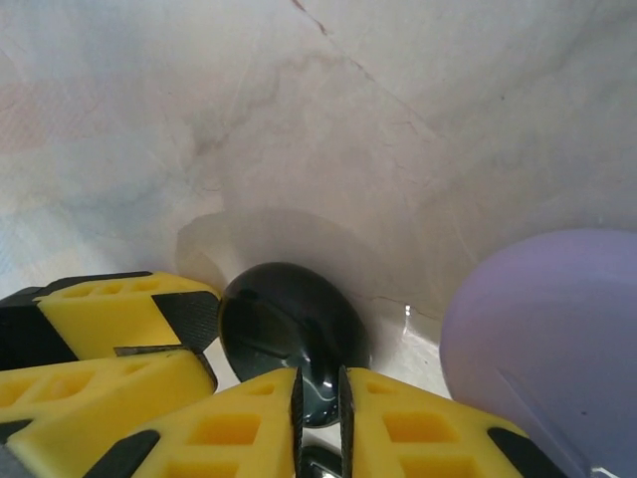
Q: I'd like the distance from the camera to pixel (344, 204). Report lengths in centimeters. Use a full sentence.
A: Seen from the camera, pixel (344, 204) lies at a depth of 9.7 cm.
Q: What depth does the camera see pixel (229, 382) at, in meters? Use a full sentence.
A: Pixel (229, 382) sits 0.169 m from the camera.
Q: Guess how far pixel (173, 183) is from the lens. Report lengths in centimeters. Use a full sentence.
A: From where the picture was taken, pixel (173, 183) is about 13.7 cm away.
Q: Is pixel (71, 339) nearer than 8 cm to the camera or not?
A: Nope.
